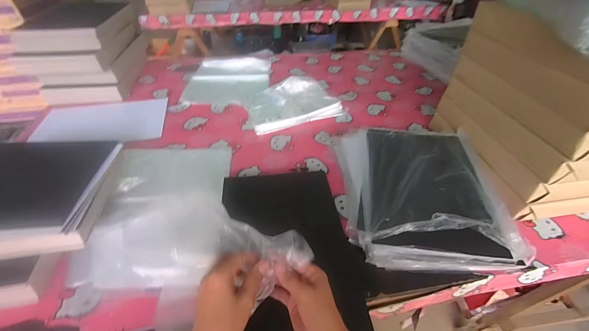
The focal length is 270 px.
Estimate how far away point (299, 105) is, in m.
0.941
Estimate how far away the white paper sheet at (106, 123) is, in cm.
89.5
